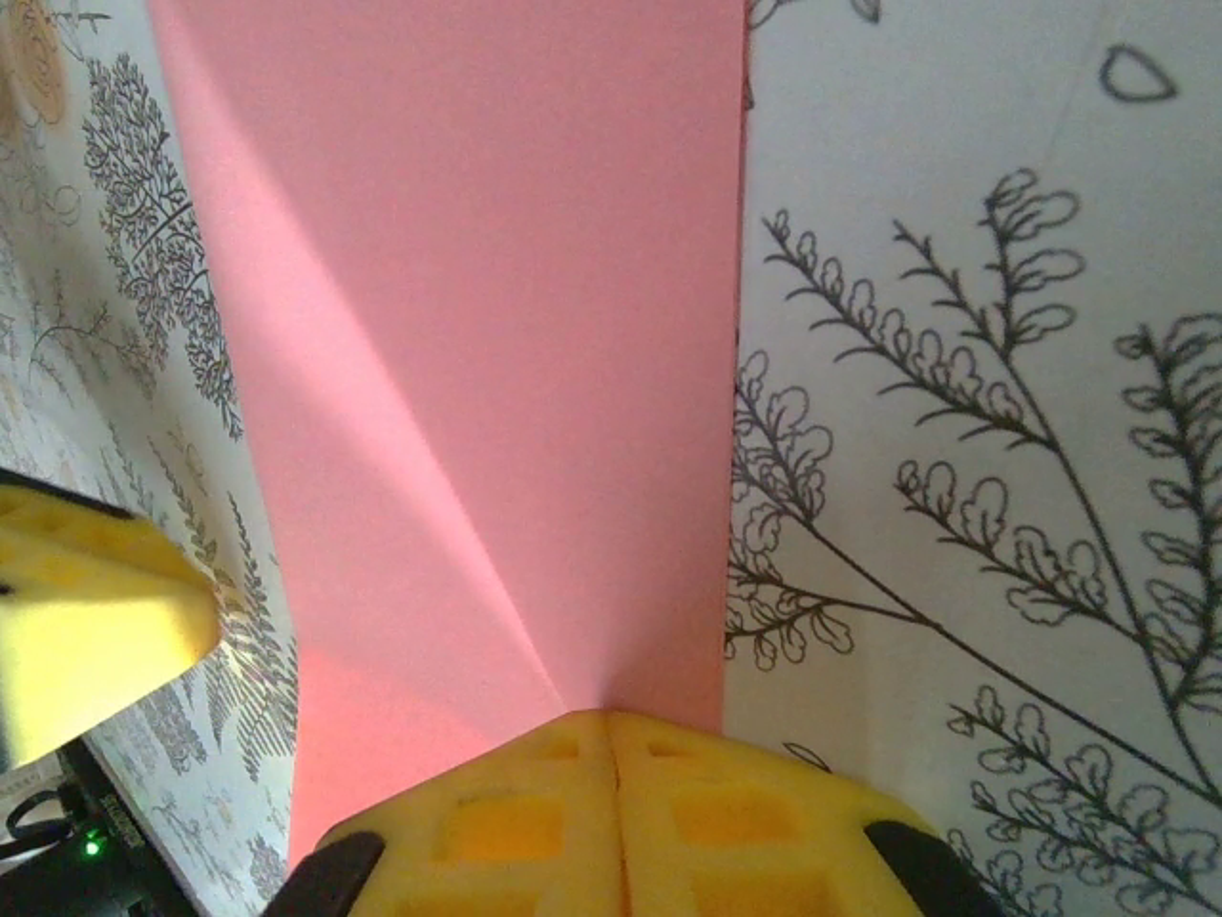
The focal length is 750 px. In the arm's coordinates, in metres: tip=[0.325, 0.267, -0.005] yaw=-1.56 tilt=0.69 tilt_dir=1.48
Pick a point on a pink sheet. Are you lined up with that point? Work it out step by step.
Pink sheet: at (468, 205)
Where the gripper would land, going straight down: (626, 742)
Error right in the picture ≈ -0.019 m
Error up in the picture ≈ 0.063 m
Picture right, in the arm's axes = (cos(yaw), sin(yaw)) = (cos(-1.56), sin(-1.56)) = (0.011, -1.000)
Picture up, in the arm's axes = (-sin(yaw), cos(yaw)) = (1.000, 0.011)
Move = error right × picture right + error up × picture up = -0.019 × (0.011, -1.000) + 0.063 × (1.000, 0.011) = (0.063, 0.020) m
New position = tip + move = (0.325, 0.267) + (0.063, 0.020) = (0.388, 0.287) m
Distance to move = √(0.063² + 0.020²) = 0.066 m
Lined up (within 0.02 m)? 0.066 ≥ 0.02, so no
